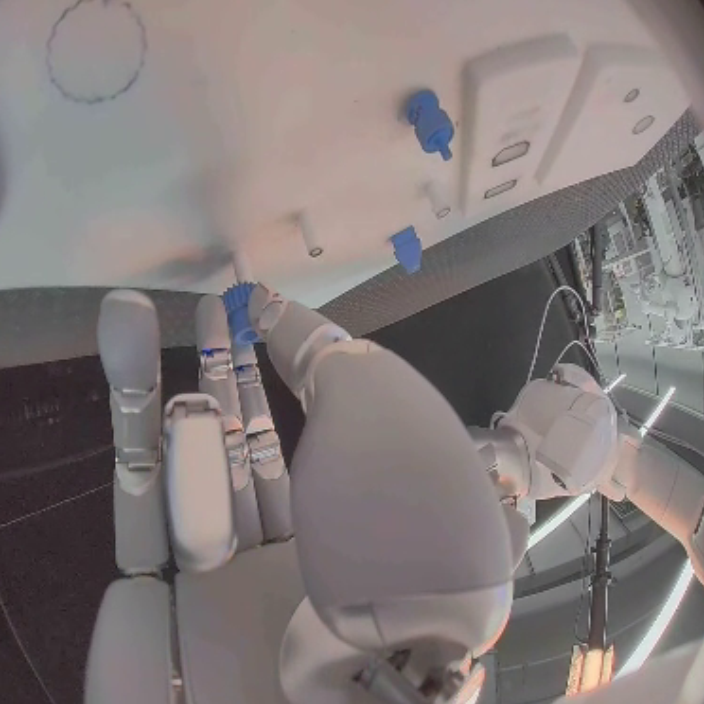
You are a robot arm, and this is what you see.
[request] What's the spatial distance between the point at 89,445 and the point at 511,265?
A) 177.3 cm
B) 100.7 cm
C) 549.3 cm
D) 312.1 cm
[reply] B)
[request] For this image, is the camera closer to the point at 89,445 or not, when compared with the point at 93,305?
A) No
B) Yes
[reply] A)
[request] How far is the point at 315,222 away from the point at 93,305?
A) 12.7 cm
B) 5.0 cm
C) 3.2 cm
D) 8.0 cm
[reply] A)
